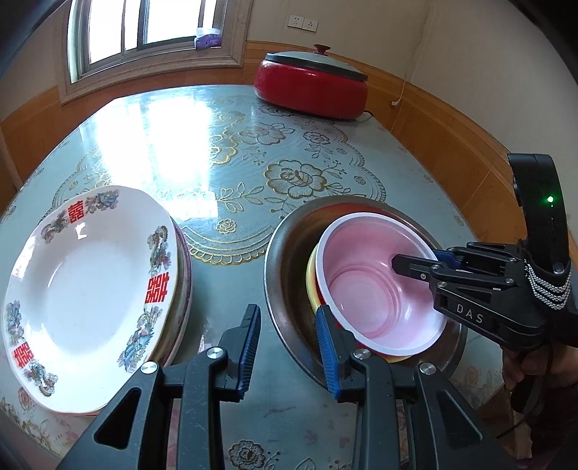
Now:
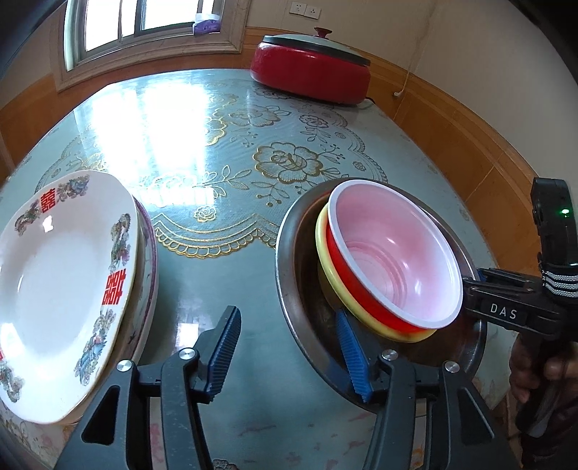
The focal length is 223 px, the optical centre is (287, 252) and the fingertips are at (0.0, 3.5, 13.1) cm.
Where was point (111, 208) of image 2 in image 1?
[146, 220]
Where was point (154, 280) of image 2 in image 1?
[190, 282]
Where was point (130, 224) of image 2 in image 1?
[167, 235]
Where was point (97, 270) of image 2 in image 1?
[134, 274]
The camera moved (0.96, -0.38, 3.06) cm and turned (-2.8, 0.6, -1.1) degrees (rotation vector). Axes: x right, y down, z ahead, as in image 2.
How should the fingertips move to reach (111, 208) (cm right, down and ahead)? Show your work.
Same point in image 1: (146, 220)
Lens distortion: too large to triangulate
Depth ≈ 11.9 cm
Right of the camera ≈ -12.5 cm
Down from the camera ≈ -3.1 cm
Offset = (right, down, depth) − fingertips = (-12.5, -3.1, 11.9) − (0.0, 3.5, 13.1) = (-12.5, -6.6, -1.2) cm
Would the fingertips close on that exact spot? no
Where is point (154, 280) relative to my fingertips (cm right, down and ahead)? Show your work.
Same point in image 1: (190, 282)
Lens distortion: too large to triangulate
Depth ≈ 11.6 cm
Right of the camera ≈ -8.0 cm
Down from the camera ≈ 1.7 cm
Offset = (right, down, depth) − fingertips = (-8.0, 1.7, 11.6) − (0.0, 3.5, 13.1) = (-8.0, -1.8, -1.5) cm
Would the fingertips close on that exact spot? no
